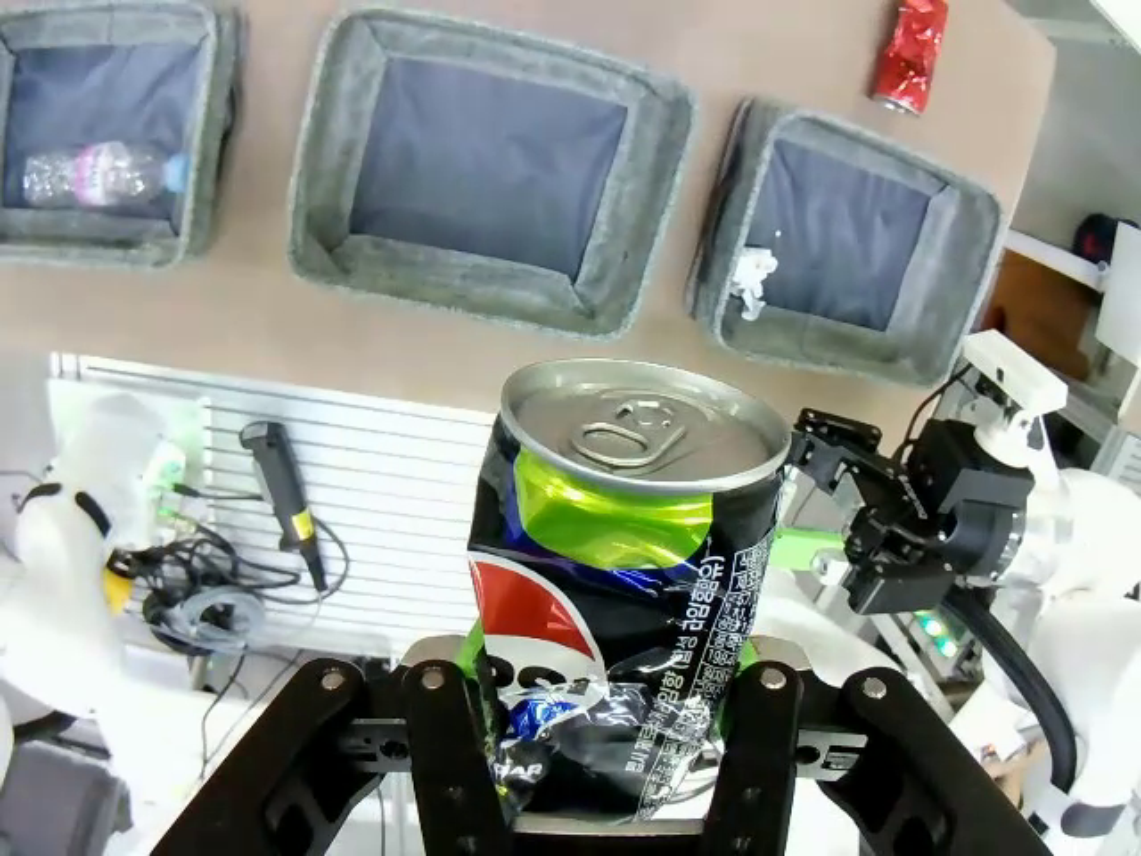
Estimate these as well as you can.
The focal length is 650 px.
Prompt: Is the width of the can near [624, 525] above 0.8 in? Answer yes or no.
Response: yes

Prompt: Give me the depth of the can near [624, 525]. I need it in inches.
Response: About 3.8 in.

